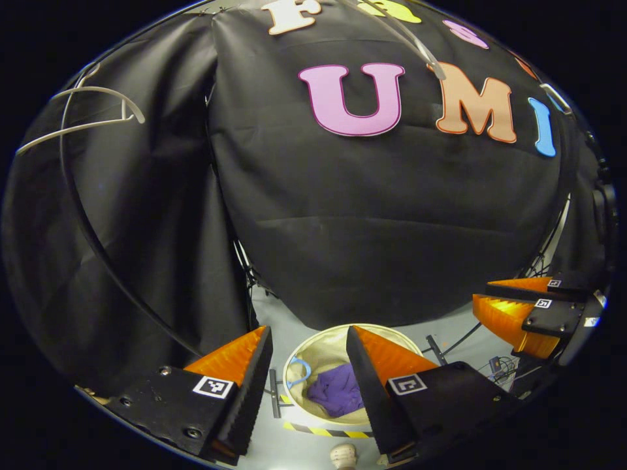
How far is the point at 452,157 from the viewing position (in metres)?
0.467

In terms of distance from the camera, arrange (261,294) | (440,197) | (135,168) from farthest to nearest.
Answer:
1. (261,294)
2. (440,197)
3. (135,168)

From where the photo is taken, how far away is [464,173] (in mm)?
479

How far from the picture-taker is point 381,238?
65.1cm

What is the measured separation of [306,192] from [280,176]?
98 millimetres

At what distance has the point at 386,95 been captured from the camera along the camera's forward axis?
1.351 ft

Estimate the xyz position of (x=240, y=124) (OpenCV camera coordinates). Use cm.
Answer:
(-22.3, -39.3, 53.9)

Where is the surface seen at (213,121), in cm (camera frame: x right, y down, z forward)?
(-32.6, -43.3, 54.1)

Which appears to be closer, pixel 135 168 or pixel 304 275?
pixel 135 168

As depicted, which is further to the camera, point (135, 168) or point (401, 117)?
point (401, 117)

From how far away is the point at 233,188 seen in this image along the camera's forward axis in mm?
659

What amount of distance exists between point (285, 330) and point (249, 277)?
15.65 inches

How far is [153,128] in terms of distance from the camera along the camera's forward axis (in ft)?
1.160

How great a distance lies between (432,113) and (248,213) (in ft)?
2.264

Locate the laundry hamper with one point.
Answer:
(307, 356)

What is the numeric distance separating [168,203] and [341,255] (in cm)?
59.4

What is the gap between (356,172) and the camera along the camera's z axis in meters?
0.556

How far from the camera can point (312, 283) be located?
842mm
